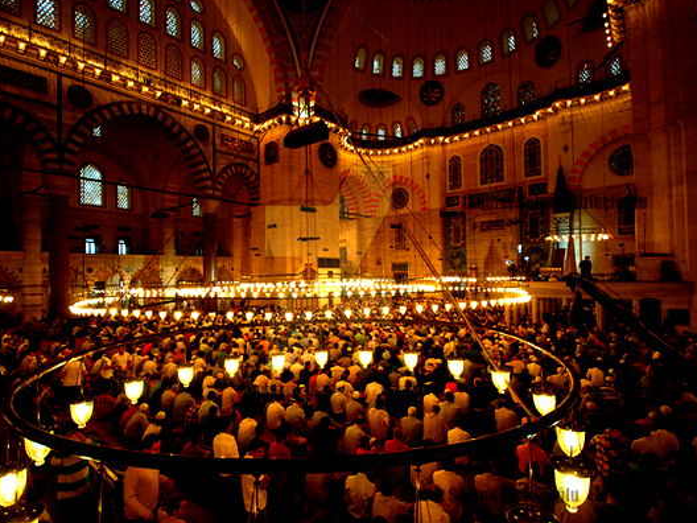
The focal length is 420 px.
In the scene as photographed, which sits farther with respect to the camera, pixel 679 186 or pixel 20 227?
pixel 20 227

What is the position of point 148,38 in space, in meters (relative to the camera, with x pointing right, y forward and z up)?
(-8.09, 16.82, 8.98)

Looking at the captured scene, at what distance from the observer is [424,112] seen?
79.5ft

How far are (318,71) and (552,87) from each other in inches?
447

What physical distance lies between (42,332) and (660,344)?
13.4 metres

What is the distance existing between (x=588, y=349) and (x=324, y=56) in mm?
13933

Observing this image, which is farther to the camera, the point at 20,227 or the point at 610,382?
the point at 20,227

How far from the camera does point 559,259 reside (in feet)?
61.9

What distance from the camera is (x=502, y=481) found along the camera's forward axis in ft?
12.3

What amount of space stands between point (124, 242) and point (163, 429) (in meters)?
19.0

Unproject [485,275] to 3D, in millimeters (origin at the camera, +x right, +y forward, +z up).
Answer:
(6908, 21835, -714)

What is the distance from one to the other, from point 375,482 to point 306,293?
8826 mm

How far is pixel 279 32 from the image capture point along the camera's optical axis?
16174mm

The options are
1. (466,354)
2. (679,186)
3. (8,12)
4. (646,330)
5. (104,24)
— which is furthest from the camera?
(104,24)

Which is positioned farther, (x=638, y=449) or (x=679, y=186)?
(x=679, y=186)

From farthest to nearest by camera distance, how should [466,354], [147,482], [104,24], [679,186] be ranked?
[104,24] > [679,186] > [466,354] > [147,482]

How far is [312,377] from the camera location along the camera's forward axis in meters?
6.74

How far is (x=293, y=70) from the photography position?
53.9 feet

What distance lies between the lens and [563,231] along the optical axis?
64.4 feet

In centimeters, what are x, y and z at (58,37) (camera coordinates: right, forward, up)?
(-999, 1420, 771)

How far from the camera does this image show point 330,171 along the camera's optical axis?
1826cm

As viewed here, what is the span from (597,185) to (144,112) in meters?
19.1

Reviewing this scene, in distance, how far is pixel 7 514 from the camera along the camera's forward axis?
1471 mm
